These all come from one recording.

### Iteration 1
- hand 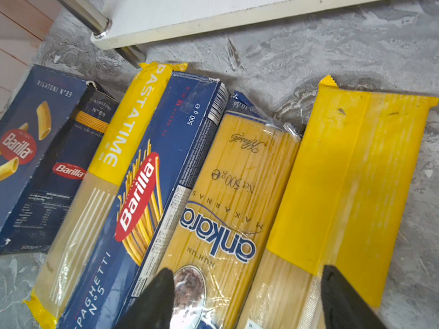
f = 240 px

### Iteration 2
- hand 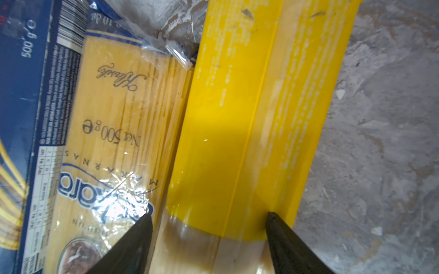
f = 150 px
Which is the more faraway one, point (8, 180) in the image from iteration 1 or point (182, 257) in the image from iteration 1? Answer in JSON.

{"estimate": "point (8, 180) in the image from iteration 1"}

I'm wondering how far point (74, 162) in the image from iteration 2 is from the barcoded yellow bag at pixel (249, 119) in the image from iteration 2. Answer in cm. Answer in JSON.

{"estimate_cm": 12.4}

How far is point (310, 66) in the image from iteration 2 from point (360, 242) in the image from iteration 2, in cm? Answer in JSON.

{"estimate_cm": 11.1}

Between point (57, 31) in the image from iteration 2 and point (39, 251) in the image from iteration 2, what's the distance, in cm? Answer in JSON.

{"estimate_cm": 15.4}

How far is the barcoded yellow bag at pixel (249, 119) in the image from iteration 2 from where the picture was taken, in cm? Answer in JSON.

{"estimate_cm": 8.6}

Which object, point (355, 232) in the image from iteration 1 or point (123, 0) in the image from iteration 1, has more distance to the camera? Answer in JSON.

{"estimate": "point (123, 0) in the image from iteration 1"}

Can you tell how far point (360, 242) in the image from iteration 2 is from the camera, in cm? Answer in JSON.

{"estimate_cm": 10.0}

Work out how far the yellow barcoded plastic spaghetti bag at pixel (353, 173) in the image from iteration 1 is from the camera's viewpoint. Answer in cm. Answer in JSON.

{"estimate_cm": 16.6}

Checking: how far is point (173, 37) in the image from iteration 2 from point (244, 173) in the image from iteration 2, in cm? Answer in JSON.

{"estimate_cm": 10.8}

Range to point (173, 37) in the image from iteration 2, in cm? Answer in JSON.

{"estimate_cm": 12.0}

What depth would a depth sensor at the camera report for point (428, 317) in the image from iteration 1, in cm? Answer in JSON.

{"estimate_cm": 14.7}

